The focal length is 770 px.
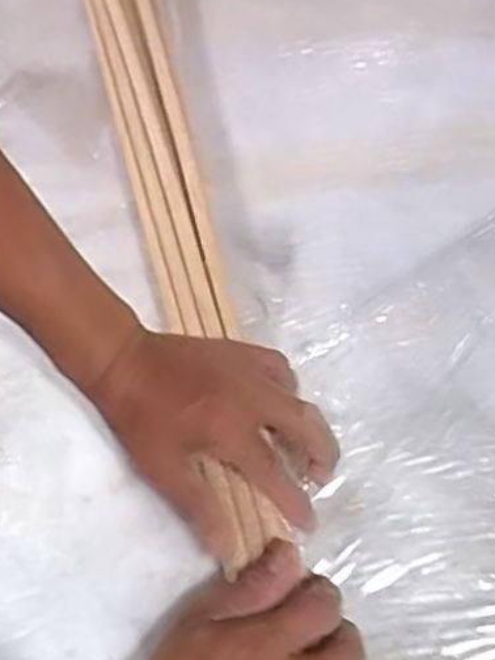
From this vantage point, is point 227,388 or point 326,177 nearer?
point 227,388

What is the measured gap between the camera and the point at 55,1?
0.80m

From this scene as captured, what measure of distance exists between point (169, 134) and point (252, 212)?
0.10m

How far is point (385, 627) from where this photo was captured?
49.9 centimetres

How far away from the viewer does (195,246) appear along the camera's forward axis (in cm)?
58.6

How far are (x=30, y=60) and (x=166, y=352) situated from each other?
1.439 feet

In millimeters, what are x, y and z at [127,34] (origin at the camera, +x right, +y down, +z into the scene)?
(-108, -267, 678)

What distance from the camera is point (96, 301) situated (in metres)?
0.49

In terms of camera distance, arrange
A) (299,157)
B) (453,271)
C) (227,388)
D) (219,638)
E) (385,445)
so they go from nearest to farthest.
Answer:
1. (219,638)
2. (227,388)
3. (385,445)
4. (453,271)
5. (299,157)

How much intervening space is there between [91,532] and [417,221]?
352 millimetres

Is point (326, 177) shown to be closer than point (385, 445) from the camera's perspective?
No

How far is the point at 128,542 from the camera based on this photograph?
52.9 cm

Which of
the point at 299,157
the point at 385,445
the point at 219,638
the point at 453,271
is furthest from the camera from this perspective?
the point at 299,157

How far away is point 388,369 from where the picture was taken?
58.2cm

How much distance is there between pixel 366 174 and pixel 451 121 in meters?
0.10

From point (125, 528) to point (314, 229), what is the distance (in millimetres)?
284

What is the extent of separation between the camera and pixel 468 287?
0.61 meters

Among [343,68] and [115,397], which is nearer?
[115,397]

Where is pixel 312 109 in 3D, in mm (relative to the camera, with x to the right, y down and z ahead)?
(60, -204, 701)

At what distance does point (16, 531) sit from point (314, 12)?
0.57 meters

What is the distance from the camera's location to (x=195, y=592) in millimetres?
509

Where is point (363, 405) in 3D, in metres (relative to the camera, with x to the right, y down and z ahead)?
(0.084, 0.054, 0.566)

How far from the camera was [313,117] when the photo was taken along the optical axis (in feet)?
2.29
